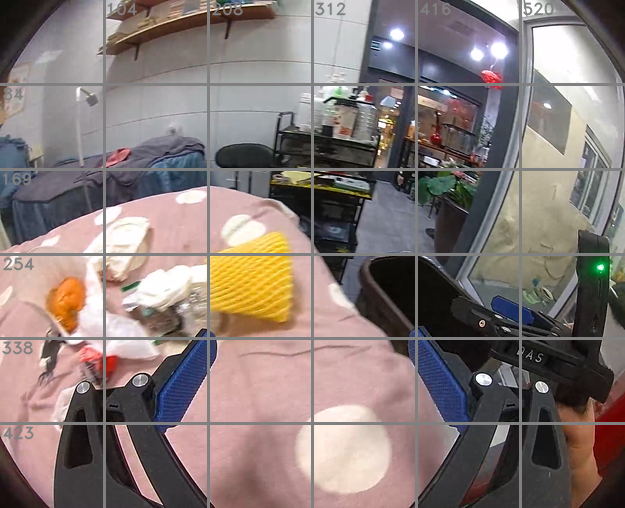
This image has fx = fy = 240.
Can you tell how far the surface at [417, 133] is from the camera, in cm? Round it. around 359 cm
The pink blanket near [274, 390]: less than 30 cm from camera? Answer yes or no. yes
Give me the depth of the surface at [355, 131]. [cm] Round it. around 73 cm
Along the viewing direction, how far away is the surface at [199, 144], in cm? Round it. around 102 cm
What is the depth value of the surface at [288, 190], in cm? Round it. around 85 cm
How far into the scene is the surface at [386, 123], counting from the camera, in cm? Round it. around 365 cm
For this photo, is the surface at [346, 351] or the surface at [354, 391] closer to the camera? the surface at [354, 391]
